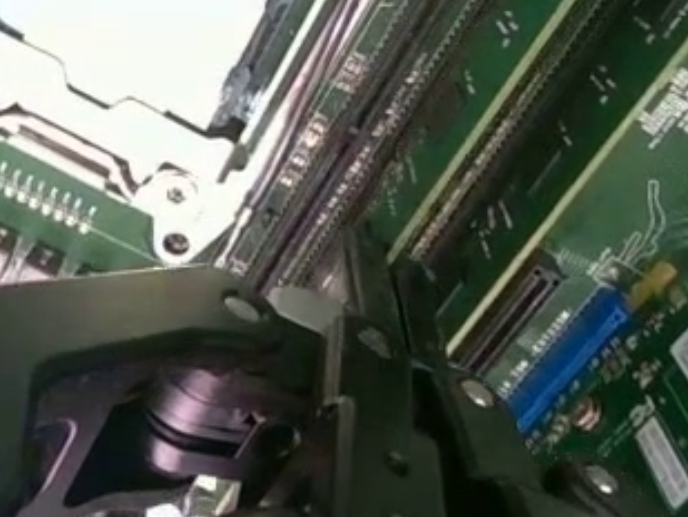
- depth to the spot at (377,431): 9.8 cm
- depth to the spot at (379,194): 17.9 cm
- depth to the spot at (279,324): 12.1 cm
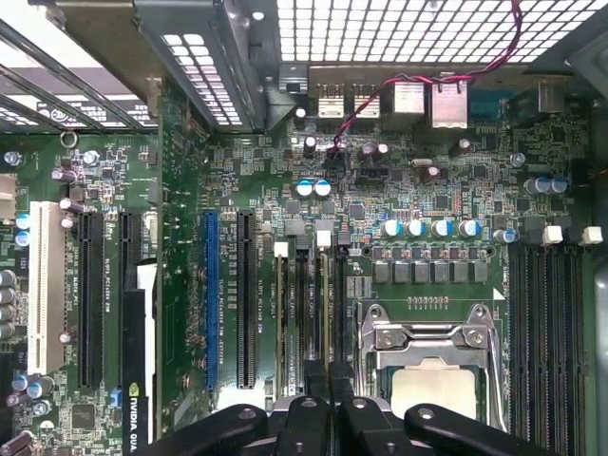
- depth to the spot at (601,225): 19.8 cm
- depth to the spot at (392,33): 14.3 cm
- depth to the spot at (76,422): 19.5 cm
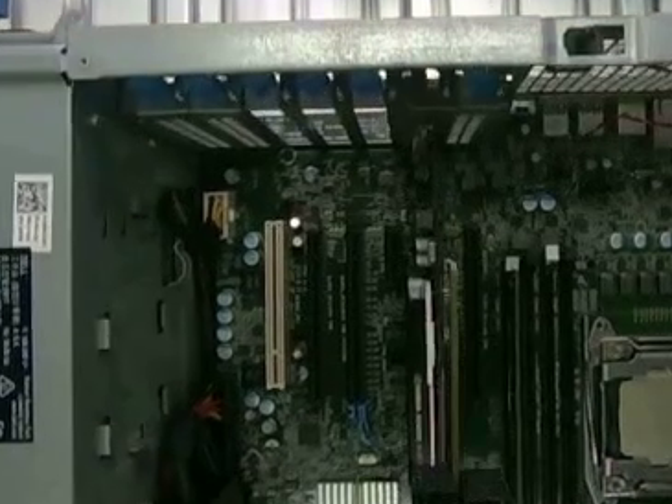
- depth to the spot at (496,171): 37.9 cm
- depth to the spot at (186,495): 32.3 cm
- depth to the spot at (545,348): 37.5 cm
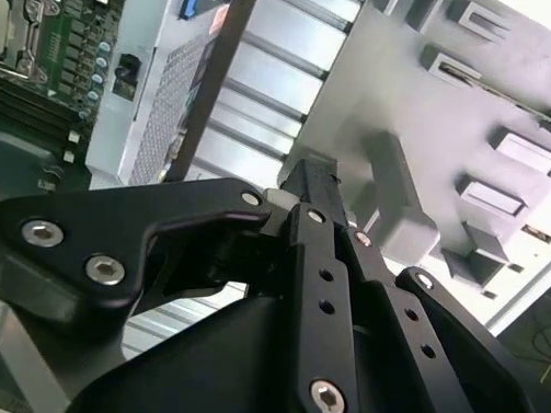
- depth to the spot at (160,191): 10.0 cm
- depth to the spot at (118,398): 5.8 cm
- depth to the spot at (44,282): 6.7 cm
